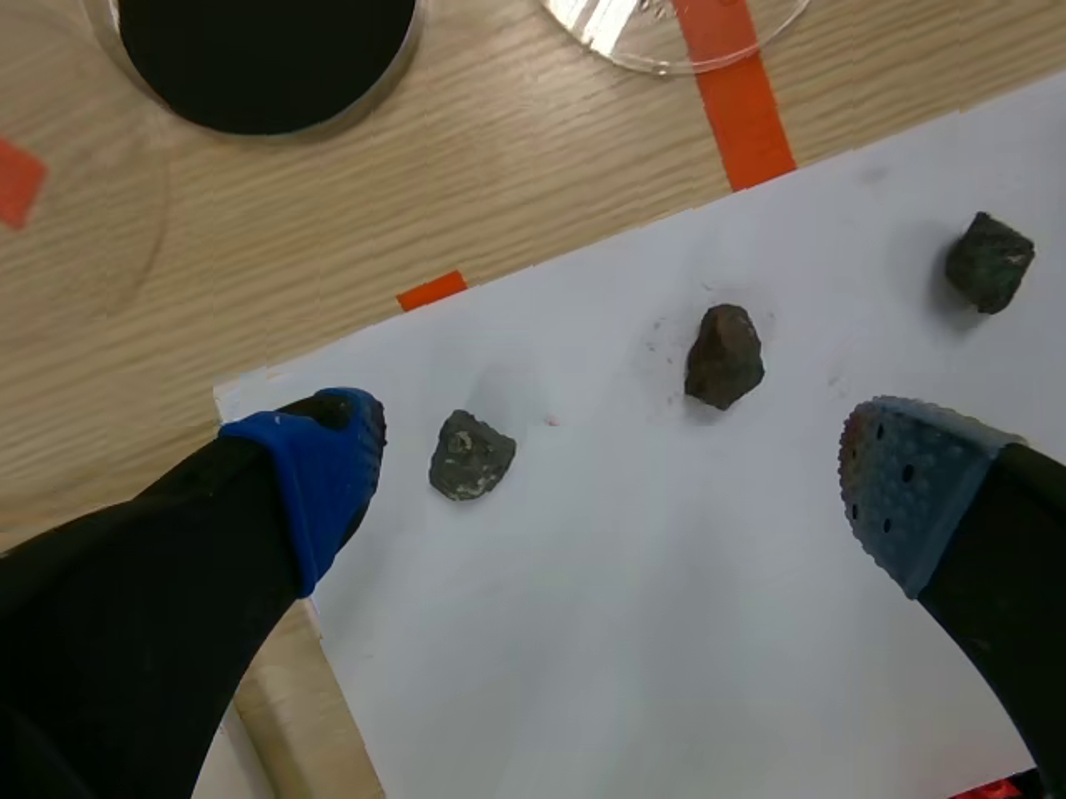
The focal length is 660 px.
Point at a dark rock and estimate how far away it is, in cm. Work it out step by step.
Pixel: (723, 370)
Endpoints: (709, 403), (747, 314)
Size in pixels = √((747 - 709)² + (403 - 314)²) = 97 px
Actual size ≈ 2.7 cm
Distance = focal length · actual size / size in pixels = 660 · 2.7 / 97 = 18.4 cm
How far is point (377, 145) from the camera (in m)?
0.186
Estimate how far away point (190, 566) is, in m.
0.075
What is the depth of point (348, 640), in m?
0.202
